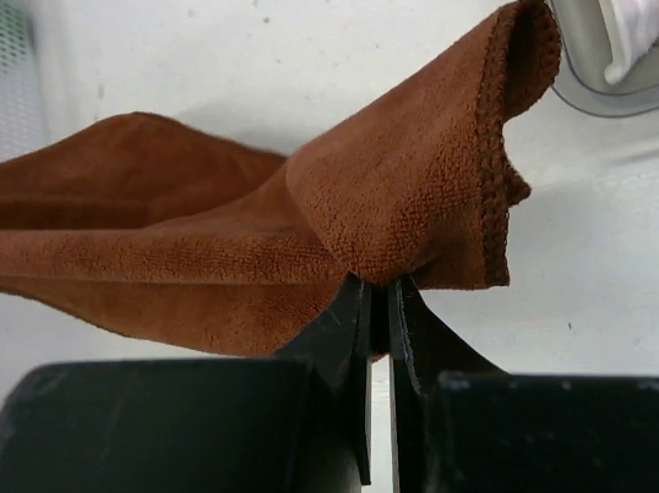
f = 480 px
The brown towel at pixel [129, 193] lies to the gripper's left.
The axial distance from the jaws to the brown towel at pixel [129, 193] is 17.5 centimeters.
